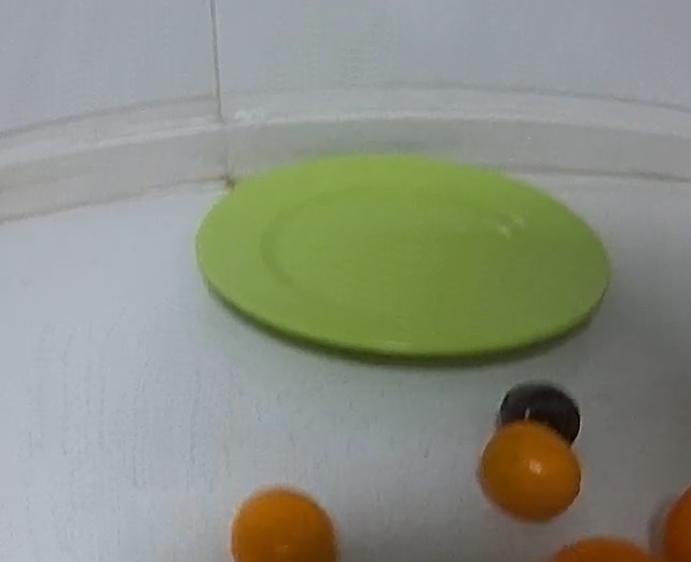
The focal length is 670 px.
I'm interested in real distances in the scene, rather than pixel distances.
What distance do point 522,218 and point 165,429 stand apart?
0.25 meters

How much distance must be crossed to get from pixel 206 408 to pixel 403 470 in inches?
3.37

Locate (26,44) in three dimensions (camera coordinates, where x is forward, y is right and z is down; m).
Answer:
(0.395, -0.208, -0.173)

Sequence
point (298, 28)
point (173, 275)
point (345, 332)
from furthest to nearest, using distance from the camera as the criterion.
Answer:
1. point (298, 28)
2. point (173, 275)
3. point (345, 332)

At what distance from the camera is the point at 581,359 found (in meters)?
0.30

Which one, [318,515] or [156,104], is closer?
[318,515]

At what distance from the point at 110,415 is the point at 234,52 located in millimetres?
275

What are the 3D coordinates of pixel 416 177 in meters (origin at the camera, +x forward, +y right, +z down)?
(0.435, 0.046, -0.070)

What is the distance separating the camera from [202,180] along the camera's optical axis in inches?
18.10

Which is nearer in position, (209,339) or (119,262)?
(209,339)

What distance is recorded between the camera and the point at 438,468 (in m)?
0.24

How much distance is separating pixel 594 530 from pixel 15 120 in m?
0.43

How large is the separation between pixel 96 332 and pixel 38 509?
0.11 m

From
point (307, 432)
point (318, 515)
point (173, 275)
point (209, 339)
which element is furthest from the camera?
point (173, 275)

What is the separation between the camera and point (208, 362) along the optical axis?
0.29 metres

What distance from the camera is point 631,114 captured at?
0.50 metres

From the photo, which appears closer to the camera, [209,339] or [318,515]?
[318,515]

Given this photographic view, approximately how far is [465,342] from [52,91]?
32.7 cm

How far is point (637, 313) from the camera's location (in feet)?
1.10

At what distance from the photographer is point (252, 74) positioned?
17.41 inches

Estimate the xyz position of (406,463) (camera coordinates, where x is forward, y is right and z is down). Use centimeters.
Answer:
(23.8, 2.3, 6.7)

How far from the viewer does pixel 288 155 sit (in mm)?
463

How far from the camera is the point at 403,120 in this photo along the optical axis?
0.47 m
